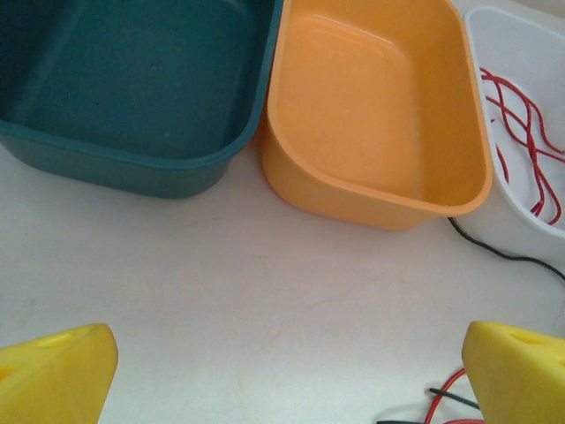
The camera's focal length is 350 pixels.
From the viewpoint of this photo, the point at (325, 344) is 22 centimeters away.
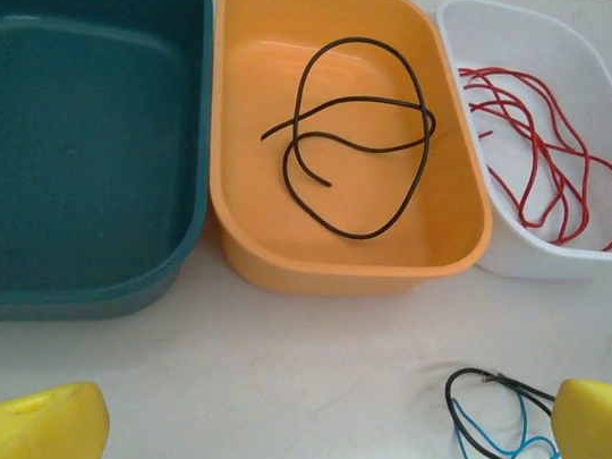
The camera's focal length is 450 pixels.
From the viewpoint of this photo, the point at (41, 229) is 26 centimeters away.
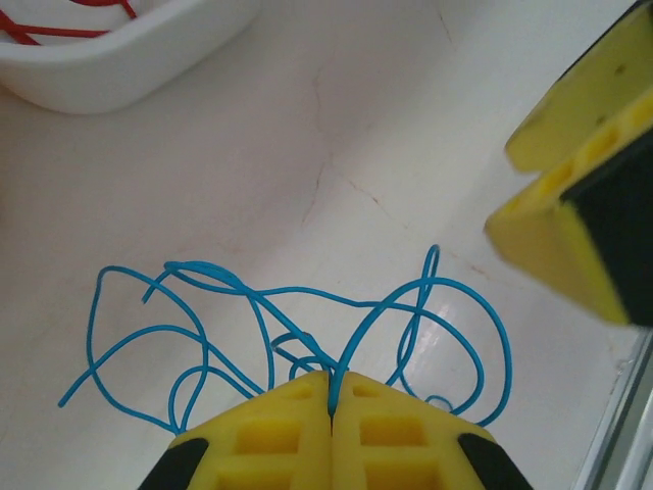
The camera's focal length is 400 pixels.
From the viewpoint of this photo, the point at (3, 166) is 18 centimeters away.
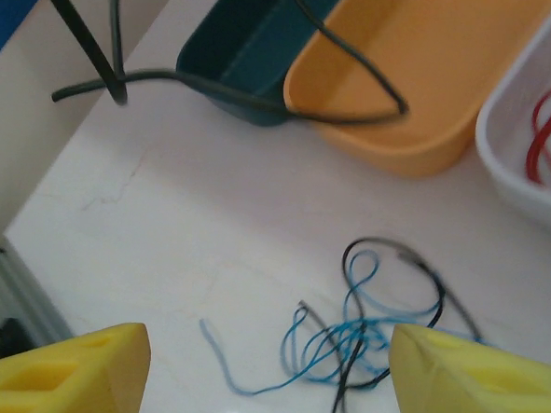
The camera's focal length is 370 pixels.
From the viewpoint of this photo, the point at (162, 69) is 55 centimeters away.
